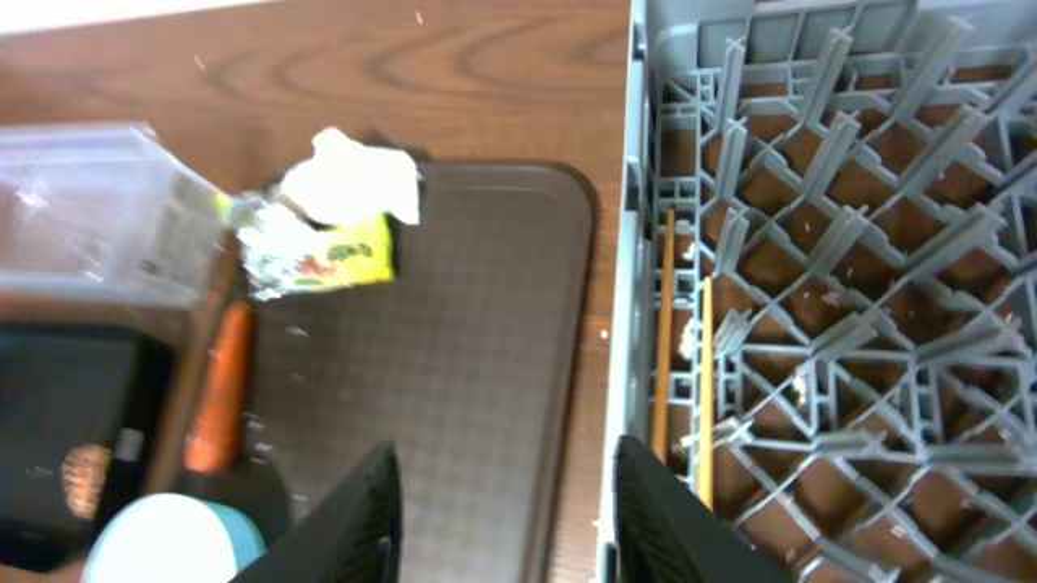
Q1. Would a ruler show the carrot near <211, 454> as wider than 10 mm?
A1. yes

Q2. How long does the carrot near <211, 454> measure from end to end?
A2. 131 mm

